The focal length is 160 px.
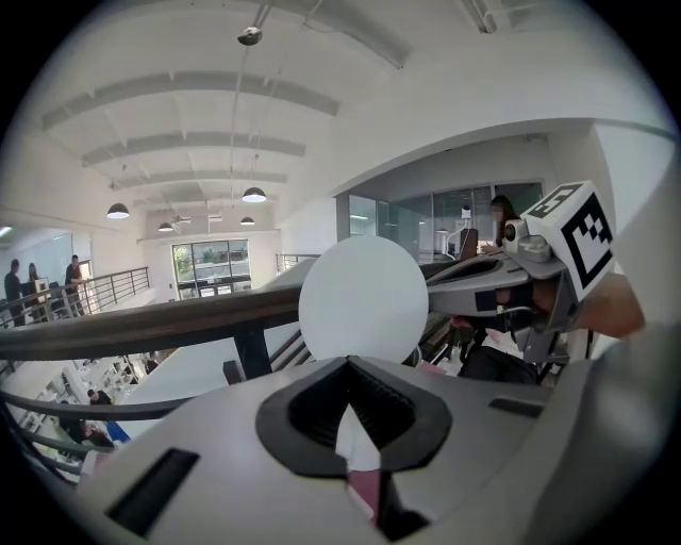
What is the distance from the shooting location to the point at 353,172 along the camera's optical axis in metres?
2.199

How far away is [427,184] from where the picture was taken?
2998mm

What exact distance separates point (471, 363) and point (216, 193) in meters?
7.162

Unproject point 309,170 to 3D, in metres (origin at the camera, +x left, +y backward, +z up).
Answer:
(0.816, -3.403, 2.487)

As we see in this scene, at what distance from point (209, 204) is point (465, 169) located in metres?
7.472

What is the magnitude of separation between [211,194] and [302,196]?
11.873 ft

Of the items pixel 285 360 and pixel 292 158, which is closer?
pixel 285 360

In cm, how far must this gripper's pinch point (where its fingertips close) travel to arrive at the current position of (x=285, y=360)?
219.6

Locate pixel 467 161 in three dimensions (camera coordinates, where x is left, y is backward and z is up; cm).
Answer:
(-233.5, -217.4, 213.0)

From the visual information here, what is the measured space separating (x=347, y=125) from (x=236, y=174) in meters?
3.658

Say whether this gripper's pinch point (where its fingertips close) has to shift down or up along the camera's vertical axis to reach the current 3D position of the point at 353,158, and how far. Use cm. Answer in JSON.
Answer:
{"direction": "up", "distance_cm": 184.9}

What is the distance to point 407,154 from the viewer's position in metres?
1.487

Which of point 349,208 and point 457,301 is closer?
point 457,301

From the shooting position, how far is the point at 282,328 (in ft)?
5.961

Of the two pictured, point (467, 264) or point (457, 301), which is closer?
point (457, 301)

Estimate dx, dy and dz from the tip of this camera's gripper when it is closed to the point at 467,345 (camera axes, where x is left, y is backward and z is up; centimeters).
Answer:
(-79.4, -72.0, -40.5)

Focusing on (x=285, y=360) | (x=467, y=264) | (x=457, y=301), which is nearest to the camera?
(x=457, y=301)

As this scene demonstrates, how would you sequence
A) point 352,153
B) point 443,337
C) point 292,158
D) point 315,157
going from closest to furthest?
point 443,337 → point 352,153 → point 315,157 → point 292,158

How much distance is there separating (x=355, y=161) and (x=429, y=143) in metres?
1.181

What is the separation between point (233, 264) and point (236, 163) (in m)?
3.642

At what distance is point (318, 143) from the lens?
2.905 meters

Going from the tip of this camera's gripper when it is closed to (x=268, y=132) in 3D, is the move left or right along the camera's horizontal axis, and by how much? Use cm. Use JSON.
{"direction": "left", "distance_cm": 163.6}

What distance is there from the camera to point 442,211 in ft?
9.938

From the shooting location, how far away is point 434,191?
9.514 ft

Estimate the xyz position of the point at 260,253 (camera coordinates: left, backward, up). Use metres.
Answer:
(3.253, -5.836, 0.807)

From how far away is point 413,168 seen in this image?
310.7cm

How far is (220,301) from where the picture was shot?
0.239m
